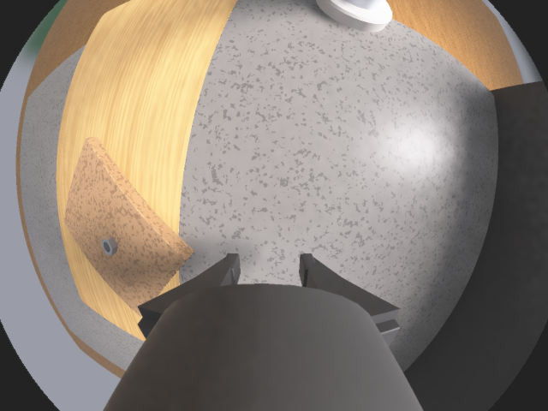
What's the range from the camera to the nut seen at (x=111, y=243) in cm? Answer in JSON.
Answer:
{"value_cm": 14.3}
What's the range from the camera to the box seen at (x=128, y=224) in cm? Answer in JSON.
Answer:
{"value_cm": 14.6}
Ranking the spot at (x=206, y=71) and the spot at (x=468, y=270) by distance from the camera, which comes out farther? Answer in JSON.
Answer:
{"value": "spot at (x=468, y=270)"}
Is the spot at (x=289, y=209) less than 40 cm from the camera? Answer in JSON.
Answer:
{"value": true}
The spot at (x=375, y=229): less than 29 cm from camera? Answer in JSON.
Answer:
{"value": true}
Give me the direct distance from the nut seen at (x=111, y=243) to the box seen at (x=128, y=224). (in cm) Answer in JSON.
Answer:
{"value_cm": 3.7}
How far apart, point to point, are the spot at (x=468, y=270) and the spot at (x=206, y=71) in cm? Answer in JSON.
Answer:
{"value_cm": 48.8}
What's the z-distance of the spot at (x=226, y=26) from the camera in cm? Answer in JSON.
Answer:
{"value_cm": 12.2}
